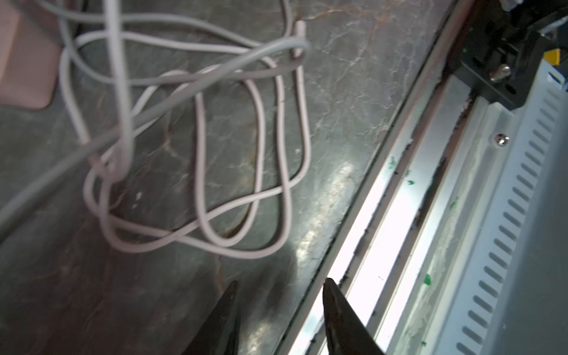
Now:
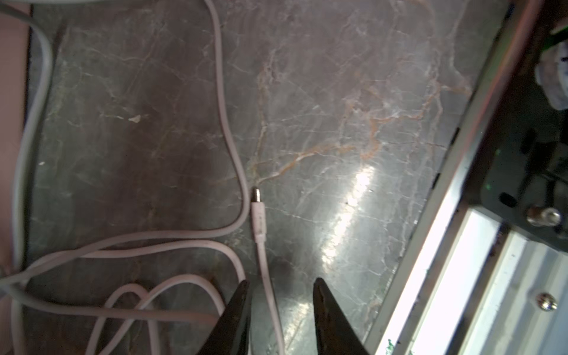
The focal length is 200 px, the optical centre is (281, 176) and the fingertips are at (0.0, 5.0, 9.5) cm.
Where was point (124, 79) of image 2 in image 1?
out of view
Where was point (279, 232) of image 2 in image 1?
[311, 61]
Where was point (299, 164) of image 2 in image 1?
[330, 15]
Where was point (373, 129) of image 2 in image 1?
[386, 5]
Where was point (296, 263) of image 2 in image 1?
[323, 86]
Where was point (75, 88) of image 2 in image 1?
out of view
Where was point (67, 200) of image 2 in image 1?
out of view
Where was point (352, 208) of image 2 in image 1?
[368, 55]
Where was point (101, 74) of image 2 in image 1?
out of view
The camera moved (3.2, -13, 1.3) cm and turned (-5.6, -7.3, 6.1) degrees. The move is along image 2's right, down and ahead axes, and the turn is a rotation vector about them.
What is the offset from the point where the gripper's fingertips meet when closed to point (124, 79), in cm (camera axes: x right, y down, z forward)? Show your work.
In image 1: out of view, so can't triangulate
Depth ≈ 12.5 cm
Right of the camera ≈ -9.8 cm
Down from the camera ≈ -5.7 cm
Offset = (right, down, depth) - fingertips = (-9.8, -5.7, 12.5) - (0.0, 5.0, 9.5) = (-9.8, -10.7, 3.0) cm
If I closed now, would that point be between the fingertips? no
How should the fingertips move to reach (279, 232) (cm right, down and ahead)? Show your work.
In image 1: (311, 61)
Lens distortion: small
With the camera's turn undone = (311, 61) rotated by (5.6, 7.3, -6.1) degrees = (326, 26)
Disparity in y = 26 - 232 = -206 px
Pixels from centre = 26 - 176 = -150 px
Depth = (focal length * move down - pixels from centre * move ahead) / disparity = (200 * (-13) - (-150) * 1.3) / (-206) = (-2600 - (-195)) / (-206) = -2405 / (-206) = 11.7 cm
Right of the camera ≈ -0.1 cm
Down from the camera ≈ 3.1 cm
Offset = (right, down, depth) - fingertips = (-0.1, 3.1, 11.7) - (0.0, 5.0, 9.5) = (-0.1, -1.9, 2.2) cm
If I closed now, would that point be between the fingertips? no
